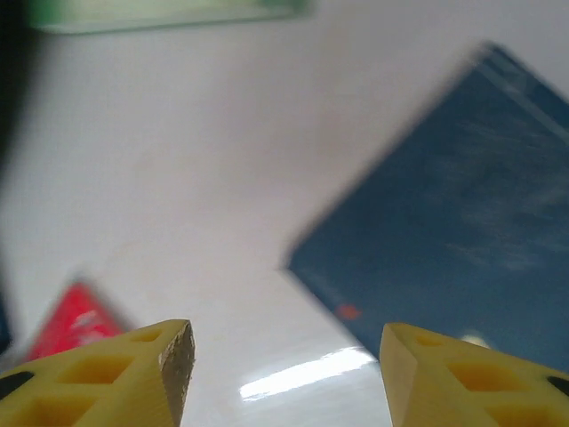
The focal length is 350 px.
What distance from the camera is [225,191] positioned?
180 millimetres

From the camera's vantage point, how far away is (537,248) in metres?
0.138

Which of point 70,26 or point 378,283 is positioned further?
point 70,26

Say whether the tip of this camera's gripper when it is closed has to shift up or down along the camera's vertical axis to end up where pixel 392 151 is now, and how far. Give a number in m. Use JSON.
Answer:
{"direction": "up", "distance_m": 0.061}

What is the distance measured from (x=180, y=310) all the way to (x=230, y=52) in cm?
14.0

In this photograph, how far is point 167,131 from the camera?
0.611 ft

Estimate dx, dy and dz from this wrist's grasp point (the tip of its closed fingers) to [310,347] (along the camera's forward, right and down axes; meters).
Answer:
(0.082, 0.013, 0.034)

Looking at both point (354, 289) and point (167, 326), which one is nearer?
point (167, 326)

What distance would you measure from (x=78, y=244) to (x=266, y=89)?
14.9cm

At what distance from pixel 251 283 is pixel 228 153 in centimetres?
6.8

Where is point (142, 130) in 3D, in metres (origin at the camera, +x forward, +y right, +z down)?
(0.191, -0.077, -0.046)

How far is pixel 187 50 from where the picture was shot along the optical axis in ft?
0.583

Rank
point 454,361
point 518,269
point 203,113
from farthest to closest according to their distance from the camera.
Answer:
point 203,113 > point 518,269 > point 454,361

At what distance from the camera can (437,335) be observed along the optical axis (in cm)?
8.2

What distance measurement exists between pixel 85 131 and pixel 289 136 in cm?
12.4

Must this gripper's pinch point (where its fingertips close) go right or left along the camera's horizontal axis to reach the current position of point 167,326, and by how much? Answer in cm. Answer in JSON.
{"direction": "left", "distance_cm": 3.0}

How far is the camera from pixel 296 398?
0.596ft

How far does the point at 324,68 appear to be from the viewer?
15.9 centimetres

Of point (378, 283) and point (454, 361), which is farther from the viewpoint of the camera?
point (378, 283)

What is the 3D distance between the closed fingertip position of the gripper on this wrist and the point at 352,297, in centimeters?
7.7

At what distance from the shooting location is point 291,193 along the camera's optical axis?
17.0 centimetres

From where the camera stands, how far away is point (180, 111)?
0.599ft

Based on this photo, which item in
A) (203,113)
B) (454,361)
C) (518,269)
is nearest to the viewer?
(454,361)

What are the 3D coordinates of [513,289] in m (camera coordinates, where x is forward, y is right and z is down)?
(0.143, 0.095, 0.031)

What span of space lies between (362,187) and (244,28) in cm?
9.5

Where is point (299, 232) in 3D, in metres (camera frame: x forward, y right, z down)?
(0.171, 0.008, 0.009)

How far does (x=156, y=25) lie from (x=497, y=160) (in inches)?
6.92
